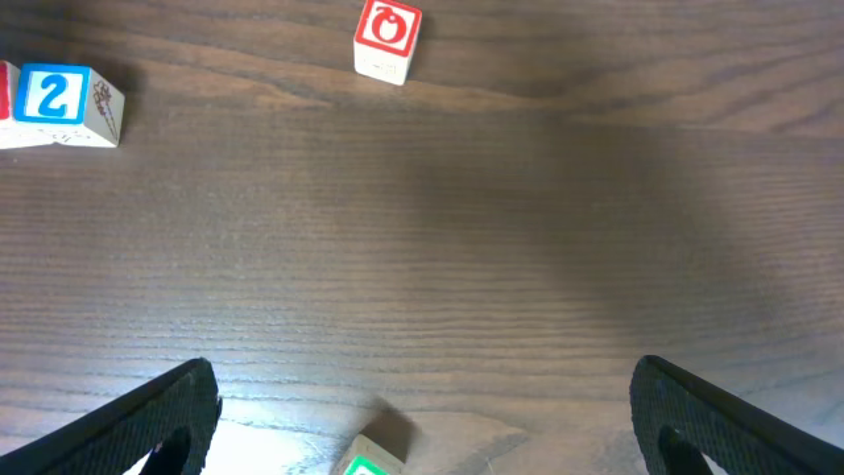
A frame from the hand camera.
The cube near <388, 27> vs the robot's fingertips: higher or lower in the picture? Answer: higher
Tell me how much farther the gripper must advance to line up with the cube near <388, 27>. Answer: around 17.4 centimeters
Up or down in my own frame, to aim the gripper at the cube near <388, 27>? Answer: up
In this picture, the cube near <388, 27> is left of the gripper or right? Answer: left
